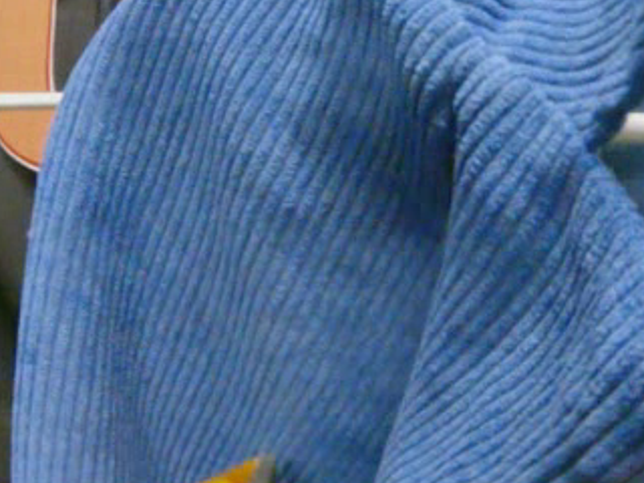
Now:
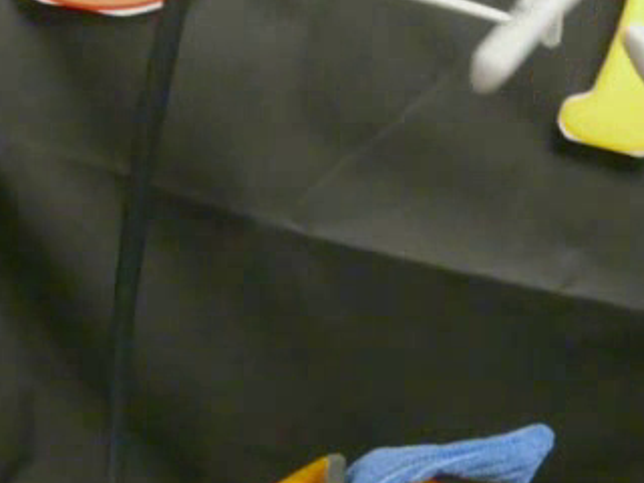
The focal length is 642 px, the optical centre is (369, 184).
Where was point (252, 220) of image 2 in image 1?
hidden
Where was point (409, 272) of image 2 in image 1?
hidden
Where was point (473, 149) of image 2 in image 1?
hidden
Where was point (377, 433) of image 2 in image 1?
out of view
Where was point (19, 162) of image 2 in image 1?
hidden
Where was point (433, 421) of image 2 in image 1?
out of view
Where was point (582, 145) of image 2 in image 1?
hidden
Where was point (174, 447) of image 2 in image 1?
out of view
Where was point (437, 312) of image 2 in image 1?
hidden
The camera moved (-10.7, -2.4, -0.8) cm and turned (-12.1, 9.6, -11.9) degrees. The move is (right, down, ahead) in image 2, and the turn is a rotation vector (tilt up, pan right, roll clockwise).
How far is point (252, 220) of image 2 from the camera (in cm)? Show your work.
Same point in image 1: hidden, so can't triangulate
Depth: about 60.5 cm
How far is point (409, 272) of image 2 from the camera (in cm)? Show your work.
Same point in image 1: hidden, so can't triangulate
Depth: about 61.8 cm
